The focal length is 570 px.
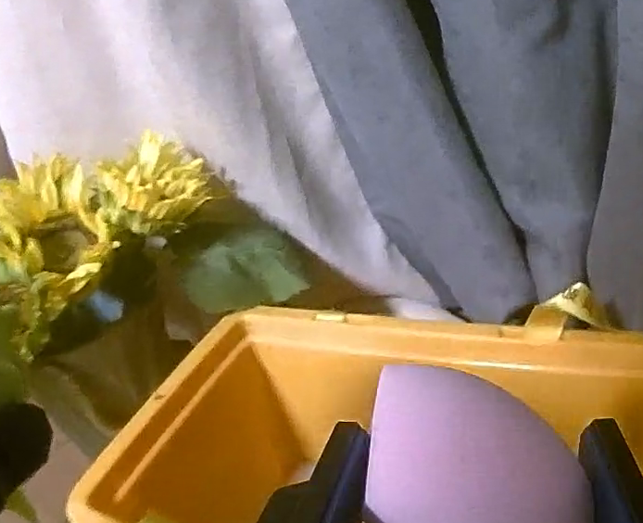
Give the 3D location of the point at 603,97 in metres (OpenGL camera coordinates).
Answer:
(0.156, 0.096, -0.288)

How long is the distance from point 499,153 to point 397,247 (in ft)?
0.59

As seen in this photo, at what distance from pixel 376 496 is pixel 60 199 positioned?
0.36 metres

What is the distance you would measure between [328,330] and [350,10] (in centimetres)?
19.1

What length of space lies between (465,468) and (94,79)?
498mm

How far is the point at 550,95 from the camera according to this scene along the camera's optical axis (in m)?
0.29

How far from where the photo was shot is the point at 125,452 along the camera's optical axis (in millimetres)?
293

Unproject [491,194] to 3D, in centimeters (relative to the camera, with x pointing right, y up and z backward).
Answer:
(10.5, 4.2, -34.2)

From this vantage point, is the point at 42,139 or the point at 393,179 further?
the point at 42,139

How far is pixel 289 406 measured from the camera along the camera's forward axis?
1.328ft

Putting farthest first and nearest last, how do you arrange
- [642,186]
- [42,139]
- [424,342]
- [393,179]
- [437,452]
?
1. [42,139]
2. [393,179]
3. [424,342]
4. [642,186]
5. [437,452]

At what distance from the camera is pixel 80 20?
0.45 meters

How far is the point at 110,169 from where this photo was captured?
37.3 cm

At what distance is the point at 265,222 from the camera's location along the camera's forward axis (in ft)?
1.46

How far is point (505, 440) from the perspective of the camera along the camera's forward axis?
9.3 cm

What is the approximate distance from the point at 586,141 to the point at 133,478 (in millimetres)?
321

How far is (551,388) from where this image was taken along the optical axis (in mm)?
291

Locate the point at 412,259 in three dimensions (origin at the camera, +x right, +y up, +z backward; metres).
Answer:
(0.079, 0.002, -0.490)

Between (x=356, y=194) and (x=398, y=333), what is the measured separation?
18.5 centimetres

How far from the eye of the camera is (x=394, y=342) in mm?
334

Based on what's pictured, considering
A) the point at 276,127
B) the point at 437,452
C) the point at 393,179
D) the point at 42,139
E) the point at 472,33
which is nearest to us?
the point at 437,452

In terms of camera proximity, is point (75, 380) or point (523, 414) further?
point (75, 380)
